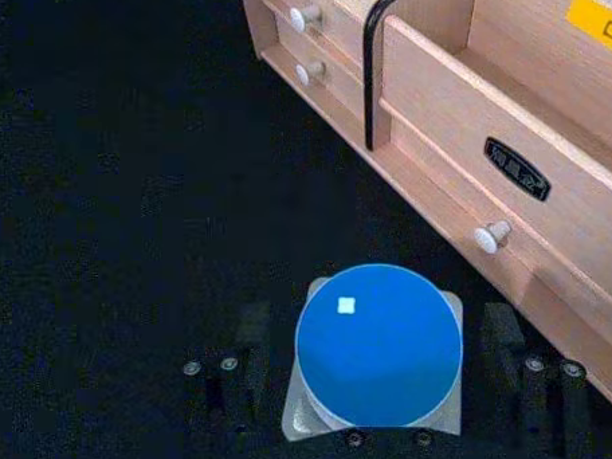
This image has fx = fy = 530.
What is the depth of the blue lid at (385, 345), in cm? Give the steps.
Real size ≈ 5.3 cm
Edge pixels: (295, 345), (462, 345)
Apparent size = 462 - 295 = 167 px
Depth = focal length × real size / apparent size = 530 × 5.3 / 167 = 16.8 cm
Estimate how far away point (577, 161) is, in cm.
16.8
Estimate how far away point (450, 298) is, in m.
0.199
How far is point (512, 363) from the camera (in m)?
0.139
